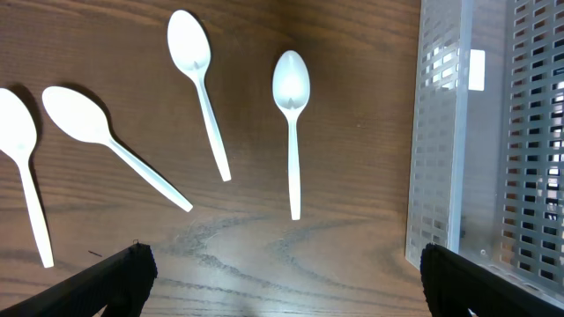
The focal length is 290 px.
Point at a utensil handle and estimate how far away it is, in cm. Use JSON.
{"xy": [153, 179], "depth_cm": 28.1}
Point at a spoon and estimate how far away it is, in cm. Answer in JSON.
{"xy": [77, 114], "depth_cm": 26.8}
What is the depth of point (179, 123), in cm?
28.5
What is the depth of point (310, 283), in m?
0.298
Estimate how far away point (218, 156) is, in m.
0.288
